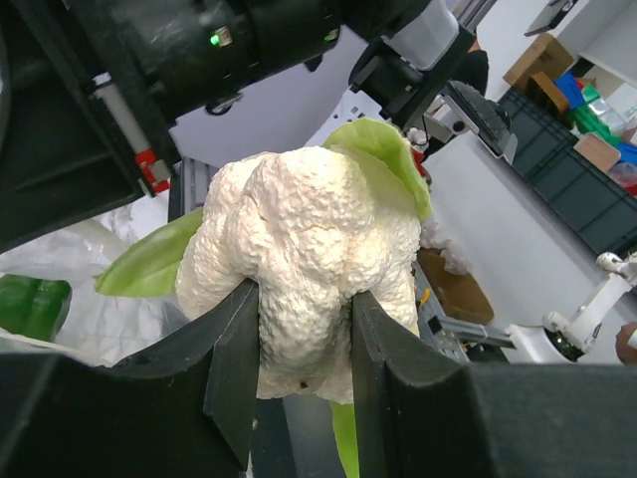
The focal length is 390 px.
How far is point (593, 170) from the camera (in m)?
1.961
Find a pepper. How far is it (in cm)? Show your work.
Location: (34, 304)
Opposite edges: (29, 337), (36, 278)
Size in pixels = sqrt((36 - 29)**2 + (337 - 278)**2) = 59 px
Physical size ~ 4.7 cm
Depth = focal length * physical size / size in pixels = 390 * 4.7 / 59 = 31.1 cm
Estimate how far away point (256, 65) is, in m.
0.189
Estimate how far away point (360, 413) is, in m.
0.096
